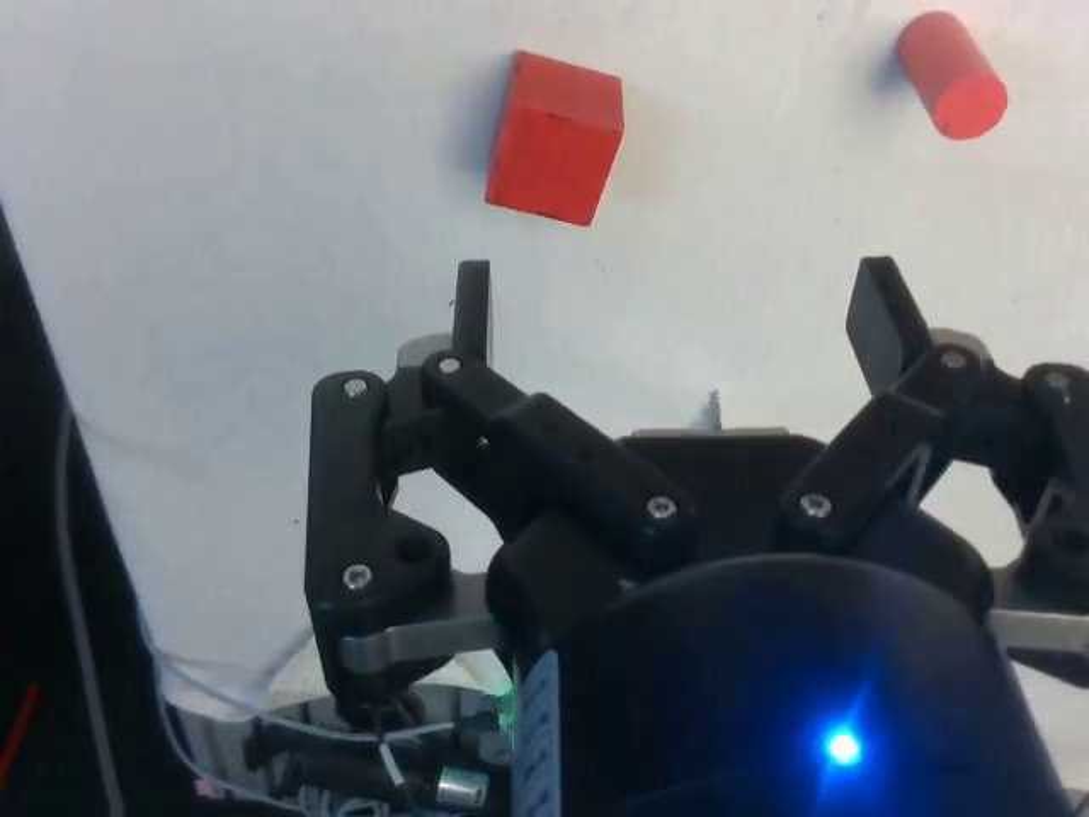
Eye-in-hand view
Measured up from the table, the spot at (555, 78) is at 20 millimeters.
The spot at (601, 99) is 28 millimeters above the table.
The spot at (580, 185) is 51 millimeters above the table.
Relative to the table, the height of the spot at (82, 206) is 0 millimeters.
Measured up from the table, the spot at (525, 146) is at 51 millimeters.
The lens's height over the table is 447 millimeters.
